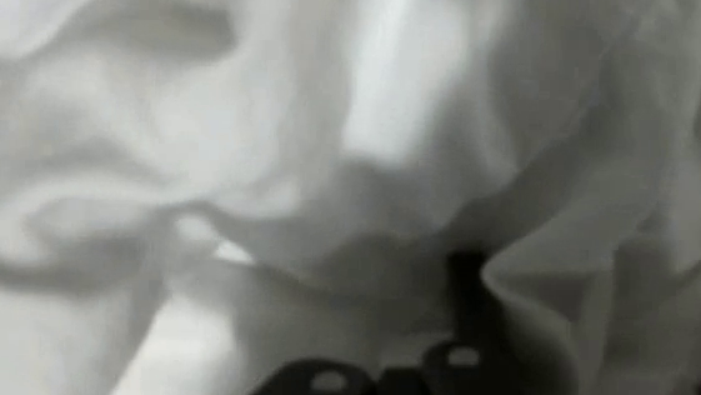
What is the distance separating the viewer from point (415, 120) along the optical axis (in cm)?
13.4

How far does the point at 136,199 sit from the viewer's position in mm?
151

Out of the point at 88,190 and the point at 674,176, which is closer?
the point at 674,176

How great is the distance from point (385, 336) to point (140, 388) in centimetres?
4.7

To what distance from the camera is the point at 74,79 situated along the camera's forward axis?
0.493 feet

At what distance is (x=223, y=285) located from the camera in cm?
15.4

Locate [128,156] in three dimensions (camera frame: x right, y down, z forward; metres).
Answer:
(-0.035, -0.006, 0.149)

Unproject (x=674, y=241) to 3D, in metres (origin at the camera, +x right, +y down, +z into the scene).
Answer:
(0.047, 0.006, 0.130)

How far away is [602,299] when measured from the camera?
12.9cm

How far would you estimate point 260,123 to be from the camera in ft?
0.461

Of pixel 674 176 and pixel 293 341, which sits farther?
pixel 293 341

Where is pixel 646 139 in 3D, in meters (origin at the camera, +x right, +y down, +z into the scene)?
(0.042, -0.008, 0.126)

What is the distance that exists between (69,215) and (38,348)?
23 mm

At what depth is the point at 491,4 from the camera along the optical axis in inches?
5.01

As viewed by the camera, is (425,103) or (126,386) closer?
(425,103)

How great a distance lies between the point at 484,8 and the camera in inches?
5.02

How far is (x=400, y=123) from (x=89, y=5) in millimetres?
57

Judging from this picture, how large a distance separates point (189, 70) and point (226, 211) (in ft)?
0.074

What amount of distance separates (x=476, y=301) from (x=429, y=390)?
0.023m

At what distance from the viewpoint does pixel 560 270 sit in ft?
0.423
